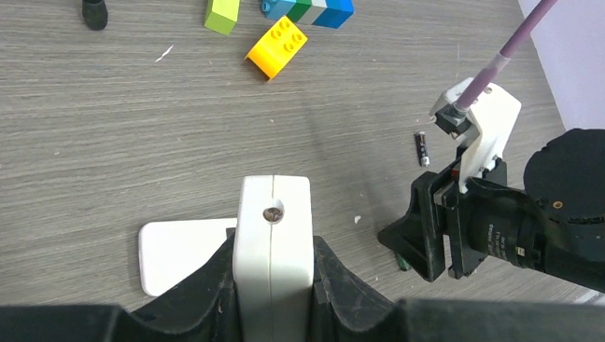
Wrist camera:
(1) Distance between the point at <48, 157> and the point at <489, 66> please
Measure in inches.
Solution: ~12.6 in
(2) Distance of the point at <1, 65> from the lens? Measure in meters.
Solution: ~0.281 m
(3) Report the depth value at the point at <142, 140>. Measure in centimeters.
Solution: ~32.1 cm
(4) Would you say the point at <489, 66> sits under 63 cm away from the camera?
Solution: yes
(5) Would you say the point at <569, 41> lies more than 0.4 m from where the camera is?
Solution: yes
